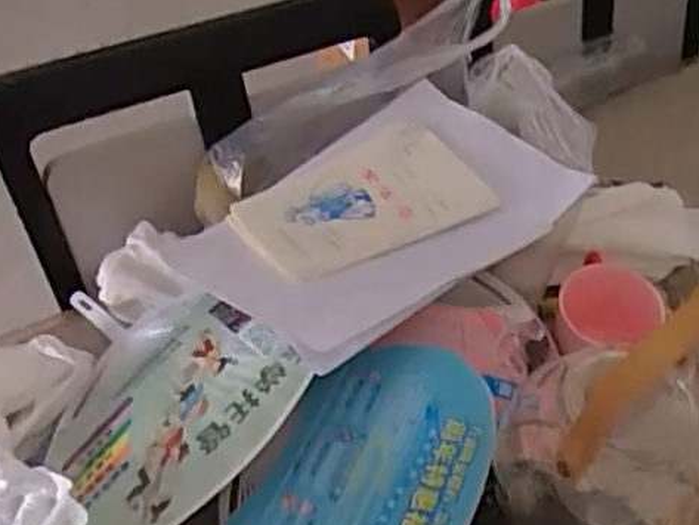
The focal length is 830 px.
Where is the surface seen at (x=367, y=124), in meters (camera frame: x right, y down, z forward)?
(0.018, -0.125, 0.758)

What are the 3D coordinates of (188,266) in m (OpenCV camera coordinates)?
(-0.121, 0.002, 0.675)

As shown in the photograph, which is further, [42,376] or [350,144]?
[350,144]

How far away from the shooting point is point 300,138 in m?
0.77

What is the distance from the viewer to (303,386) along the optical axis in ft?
1.78

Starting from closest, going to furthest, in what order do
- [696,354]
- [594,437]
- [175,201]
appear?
[594,437]
[696,354]
[175,201]

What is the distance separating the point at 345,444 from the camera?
0.54m

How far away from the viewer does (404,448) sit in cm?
53.2

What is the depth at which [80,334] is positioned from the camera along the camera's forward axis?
0.76 meters

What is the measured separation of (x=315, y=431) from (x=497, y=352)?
0.15 m

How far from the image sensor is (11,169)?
2.442 ft

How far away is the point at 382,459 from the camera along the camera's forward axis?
0.53 meters

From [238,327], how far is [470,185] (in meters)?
0.22

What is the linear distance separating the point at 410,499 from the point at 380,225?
24.2cm

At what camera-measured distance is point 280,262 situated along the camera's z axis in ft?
2.12

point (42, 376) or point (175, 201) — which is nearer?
point (42, 376)

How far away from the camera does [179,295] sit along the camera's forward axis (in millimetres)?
727

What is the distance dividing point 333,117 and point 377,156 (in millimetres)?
56

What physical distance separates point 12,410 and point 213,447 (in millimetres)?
203

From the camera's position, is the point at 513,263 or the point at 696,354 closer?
the point at 696,354

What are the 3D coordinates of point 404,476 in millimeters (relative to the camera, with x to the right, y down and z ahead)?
(35, 129, 514)

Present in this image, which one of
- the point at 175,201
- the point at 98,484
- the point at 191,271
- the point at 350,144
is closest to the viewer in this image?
the point at 98,484

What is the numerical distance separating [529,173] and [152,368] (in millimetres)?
341
